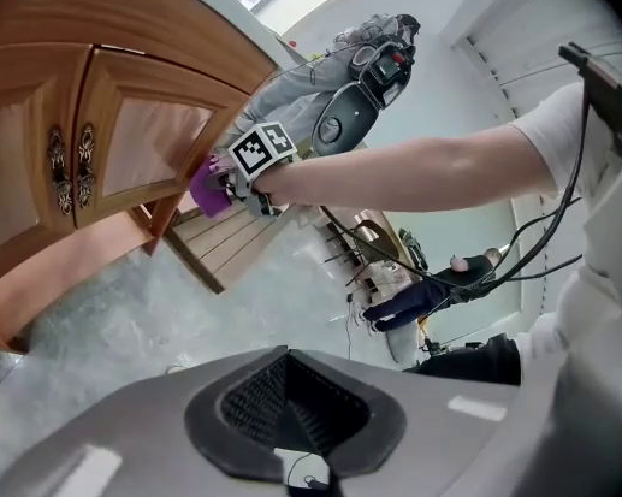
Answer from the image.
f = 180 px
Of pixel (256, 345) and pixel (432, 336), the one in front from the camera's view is pixel (256, 345).
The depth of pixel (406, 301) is 175 cm.
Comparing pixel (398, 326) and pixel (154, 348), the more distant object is pixel (398, 326).
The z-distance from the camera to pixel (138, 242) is 46 cm.
